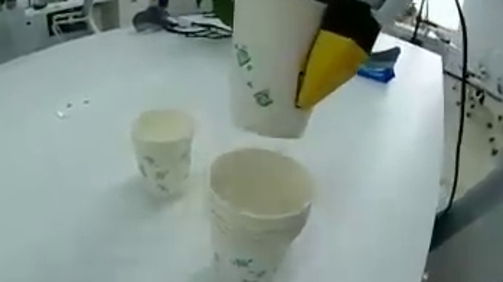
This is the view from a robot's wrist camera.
the single paper cup near x=163, y=148 - width = 6 centimetres.
the single paper cup near x=163, y=148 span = 10 centimetres.
point-to-point distance the white round table near x=9, y=219–the single paper cup near x=163, y=148 = 21 centimetres.
